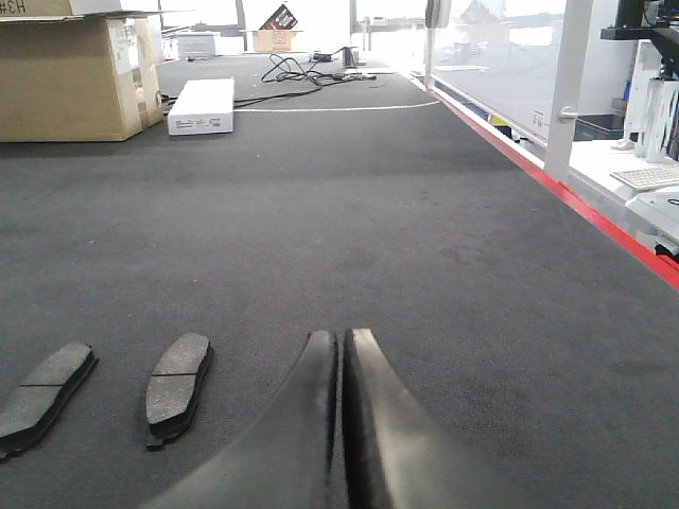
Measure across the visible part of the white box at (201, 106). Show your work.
Actual size ≈ 14.3 cm
Edges: (172, 108), (233, 105)
Size in the image = √((233 − 172)² + (108 − 105)²) = 61 px
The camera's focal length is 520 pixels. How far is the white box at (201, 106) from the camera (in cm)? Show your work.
Distance from the camera = focal length × actual size / size in the image = 520 × 14.3 / 61 = 121.9 cm
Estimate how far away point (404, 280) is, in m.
0.544
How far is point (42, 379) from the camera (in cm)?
39.9
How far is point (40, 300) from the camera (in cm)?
53.0
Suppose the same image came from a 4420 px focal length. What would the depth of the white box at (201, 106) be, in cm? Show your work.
Distance from the camera = focal length × actual size / size in the image = 4420 × 14.3 / 61 = 1036.2 cm
